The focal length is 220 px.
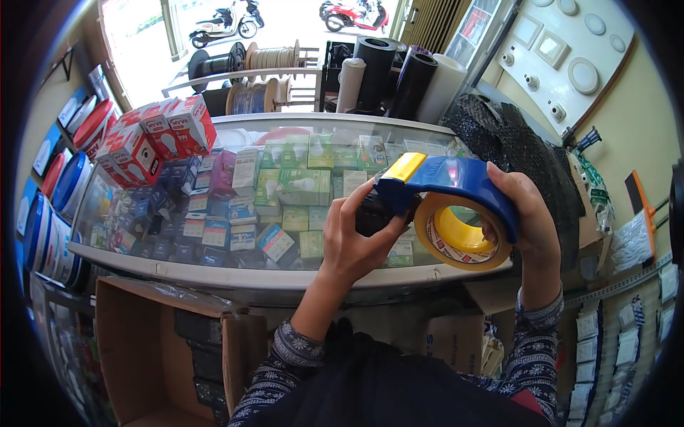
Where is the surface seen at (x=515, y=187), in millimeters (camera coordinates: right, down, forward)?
(134, -23, 143)

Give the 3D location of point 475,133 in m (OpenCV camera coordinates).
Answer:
(0.332, -0.220, 0.495)

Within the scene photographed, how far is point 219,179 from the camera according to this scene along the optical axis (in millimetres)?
449

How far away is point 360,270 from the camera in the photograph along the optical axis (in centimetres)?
26.4

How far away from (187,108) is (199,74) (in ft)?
3.535

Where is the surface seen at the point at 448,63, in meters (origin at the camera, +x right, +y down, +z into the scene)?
(0.585, -0.926, 1.003)

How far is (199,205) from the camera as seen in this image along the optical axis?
46.0 cm

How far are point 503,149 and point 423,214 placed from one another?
380 mm

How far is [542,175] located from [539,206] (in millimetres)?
386

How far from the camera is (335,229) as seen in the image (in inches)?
9.76

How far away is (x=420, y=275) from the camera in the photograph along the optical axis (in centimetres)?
34.2

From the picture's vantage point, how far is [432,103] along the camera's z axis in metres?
1.207

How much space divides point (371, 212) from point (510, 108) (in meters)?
0.511

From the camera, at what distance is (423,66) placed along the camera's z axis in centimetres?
94.8

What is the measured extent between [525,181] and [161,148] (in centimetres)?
61.3

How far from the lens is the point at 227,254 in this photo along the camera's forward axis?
0.444 meters

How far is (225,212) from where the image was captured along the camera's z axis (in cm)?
51.7
